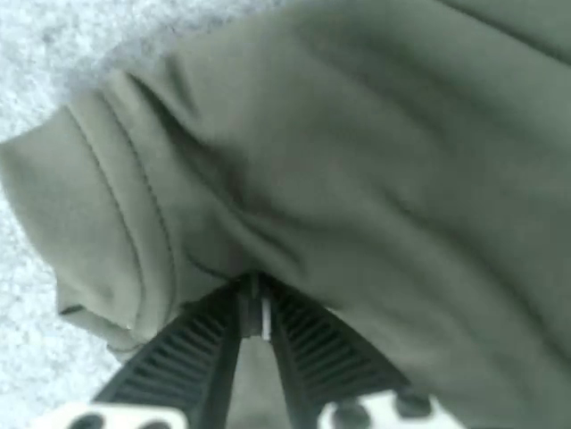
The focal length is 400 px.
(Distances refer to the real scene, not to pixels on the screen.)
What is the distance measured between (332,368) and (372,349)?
11 mm

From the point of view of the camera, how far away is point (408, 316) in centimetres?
11.4

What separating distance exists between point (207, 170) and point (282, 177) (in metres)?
0.020

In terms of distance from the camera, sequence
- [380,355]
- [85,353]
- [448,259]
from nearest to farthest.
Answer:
[380,355], [448,259], [85,353]

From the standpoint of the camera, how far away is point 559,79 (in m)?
0.099

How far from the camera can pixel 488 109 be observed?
0.335ft

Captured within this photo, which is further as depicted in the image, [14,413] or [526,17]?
[14,413]

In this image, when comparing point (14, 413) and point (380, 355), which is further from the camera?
point (14, 413)

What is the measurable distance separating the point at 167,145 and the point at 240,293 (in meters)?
0.044

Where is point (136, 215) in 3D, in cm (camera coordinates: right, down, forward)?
(-3.8, 0.0, 10.3)

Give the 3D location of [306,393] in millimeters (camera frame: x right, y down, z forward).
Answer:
(4, 36, 82)

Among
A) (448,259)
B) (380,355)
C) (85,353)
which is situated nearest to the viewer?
(380,355)

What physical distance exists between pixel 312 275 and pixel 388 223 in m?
0.025

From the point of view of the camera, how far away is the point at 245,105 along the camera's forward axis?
0.328ft

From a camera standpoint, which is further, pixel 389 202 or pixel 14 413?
pixel 14 413

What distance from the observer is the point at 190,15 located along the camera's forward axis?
0.352 ft

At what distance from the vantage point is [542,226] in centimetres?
11.0

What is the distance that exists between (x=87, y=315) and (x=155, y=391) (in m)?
0.042

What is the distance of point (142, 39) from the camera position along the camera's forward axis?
0.359 feet

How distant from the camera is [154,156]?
10.1 cm

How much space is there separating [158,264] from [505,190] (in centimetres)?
9.4

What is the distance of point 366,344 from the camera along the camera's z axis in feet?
0.306

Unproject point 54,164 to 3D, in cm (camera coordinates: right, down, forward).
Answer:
(-5.5, -1.2, 9.7)
